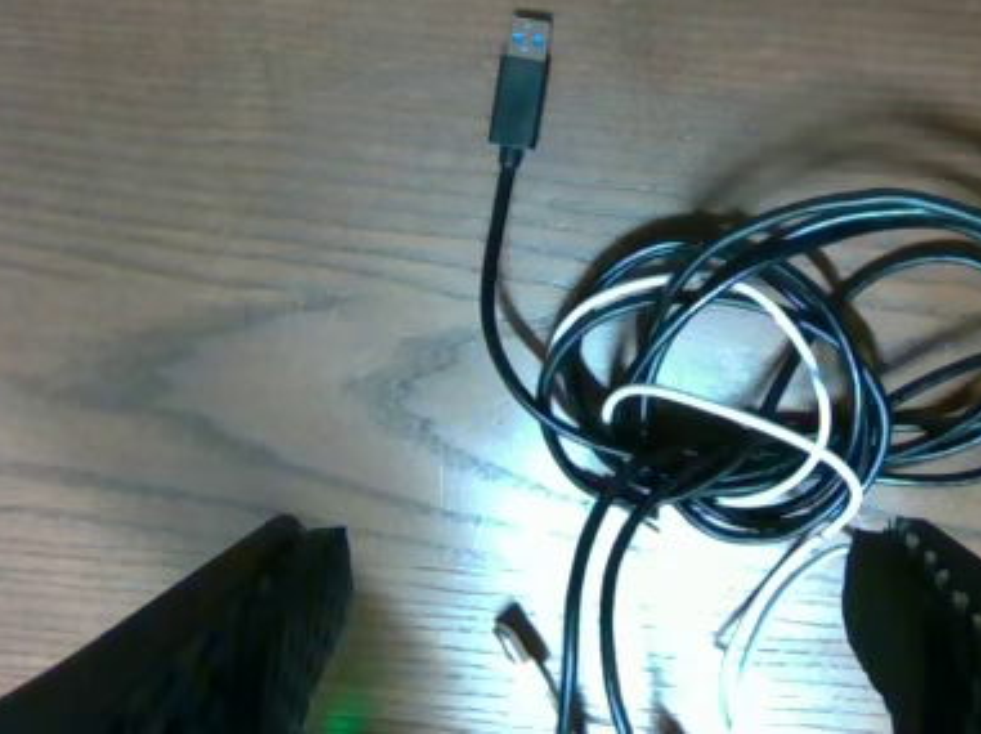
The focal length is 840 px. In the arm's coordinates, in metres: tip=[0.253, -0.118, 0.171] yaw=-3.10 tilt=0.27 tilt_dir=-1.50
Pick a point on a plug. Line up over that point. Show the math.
Plug: pixel (521, 75)
Where the gripper would land: (602, 275)
Error right in the picture ≈ -0.025 m
Error up in the picture ≈ 0.062 m
Picture right, in the arm's axes = (cos(yaw), sin(yaw)) = (cos(-3.10), sin(-3.10)) = (-0.999, -0.042)
Picture up, in the arm's axes = (-sin(yaw), cos(yaw)) = (0.042, -0.999)
Move = error right × picture right + error up × picture up = -0.025 × (-0.999, -0.042) + 0.062 × (0.042, -0.999) = (0.028, -0.061) m
Goal = tip + move = (0.253, -0.118) + (0.028, -0.061) = (0.281, -0.179) m
Distance to move = √(0.028² + (-0.061)²) = 0.067 m
Lined up to begin with (within 0.02 m)? 0.067 ≥ 0.02, so no
